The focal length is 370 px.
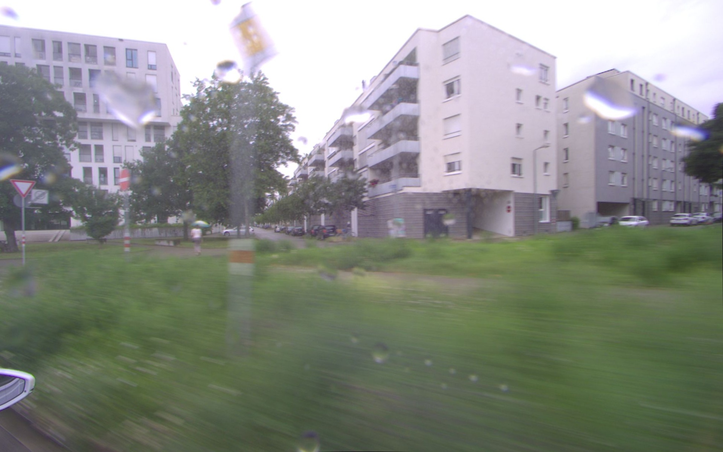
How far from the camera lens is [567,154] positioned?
141ft

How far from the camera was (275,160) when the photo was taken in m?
35.5

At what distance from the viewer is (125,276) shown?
5701 millimetres

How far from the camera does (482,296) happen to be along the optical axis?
4915 millimetres

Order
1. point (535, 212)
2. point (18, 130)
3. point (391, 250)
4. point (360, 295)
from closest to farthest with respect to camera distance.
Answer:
point (360, 295)
point (391, 250)
point (18, 130)
point (535, 212)

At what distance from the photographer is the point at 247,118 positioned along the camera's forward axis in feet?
9.67

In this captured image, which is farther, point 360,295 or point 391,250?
point 391,250

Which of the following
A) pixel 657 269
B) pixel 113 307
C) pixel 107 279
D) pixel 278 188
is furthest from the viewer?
pixel 278 188

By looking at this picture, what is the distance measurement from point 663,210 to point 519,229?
36640 mm

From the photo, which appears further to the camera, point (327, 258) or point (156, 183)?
point (156, 183)

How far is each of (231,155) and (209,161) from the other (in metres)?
2.62

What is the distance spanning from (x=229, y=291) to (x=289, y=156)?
33865 millimetres

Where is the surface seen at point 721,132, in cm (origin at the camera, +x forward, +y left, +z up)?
(2203, -2141, 573)

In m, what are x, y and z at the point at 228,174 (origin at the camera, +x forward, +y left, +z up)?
(34.21, 12.37, 5.22)

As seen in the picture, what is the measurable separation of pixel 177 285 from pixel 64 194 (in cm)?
2699

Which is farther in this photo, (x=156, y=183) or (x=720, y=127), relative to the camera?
(x=156, y=183)

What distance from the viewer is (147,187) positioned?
33.6 meters

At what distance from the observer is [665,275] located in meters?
7.48

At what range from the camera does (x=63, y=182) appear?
2592 cm

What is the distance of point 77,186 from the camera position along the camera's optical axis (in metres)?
26.3

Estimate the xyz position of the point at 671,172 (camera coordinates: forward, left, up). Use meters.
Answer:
(53.68, -44.96, 8.42)

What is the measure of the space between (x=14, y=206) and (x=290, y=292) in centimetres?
2710

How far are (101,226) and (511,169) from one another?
1199 inches
